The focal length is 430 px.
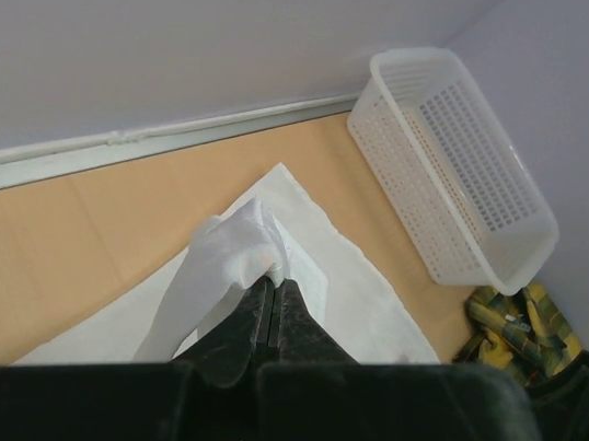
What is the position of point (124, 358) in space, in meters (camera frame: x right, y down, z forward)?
(-0.135, 0.109, 0.332)

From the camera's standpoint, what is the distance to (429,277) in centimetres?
60.5

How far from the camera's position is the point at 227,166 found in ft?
1.557

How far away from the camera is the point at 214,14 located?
32.6cm

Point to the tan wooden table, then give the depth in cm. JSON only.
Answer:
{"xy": [72, 227], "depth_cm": 35.5}

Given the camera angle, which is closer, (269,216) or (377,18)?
(269,216)

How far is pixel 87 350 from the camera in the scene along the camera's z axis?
0.319 m

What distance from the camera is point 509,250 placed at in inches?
25.68

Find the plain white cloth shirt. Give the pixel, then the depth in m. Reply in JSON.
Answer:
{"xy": [233, 246], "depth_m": 0.164}

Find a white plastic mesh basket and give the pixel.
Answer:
(405, 166)

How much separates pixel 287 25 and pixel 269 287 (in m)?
0.333

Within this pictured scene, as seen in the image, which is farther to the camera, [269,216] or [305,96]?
[305,96]

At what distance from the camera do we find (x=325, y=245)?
1.664 feet

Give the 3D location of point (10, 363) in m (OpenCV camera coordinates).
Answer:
(-0.199, 0.100, 0.292)

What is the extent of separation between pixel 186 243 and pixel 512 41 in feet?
1.925

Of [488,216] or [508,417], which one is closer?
[508,417]

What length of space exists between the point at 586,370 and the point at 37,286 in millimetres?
446

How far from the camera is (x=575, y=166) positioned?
0.659 meters

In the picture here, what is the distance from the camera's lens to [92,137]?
1.313 ft

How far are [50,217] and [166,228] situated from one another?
97 mm

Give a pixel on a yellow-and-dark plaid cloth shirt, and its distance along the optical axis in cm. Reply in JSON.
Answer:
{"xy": [509, 324], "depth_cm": 61.3}
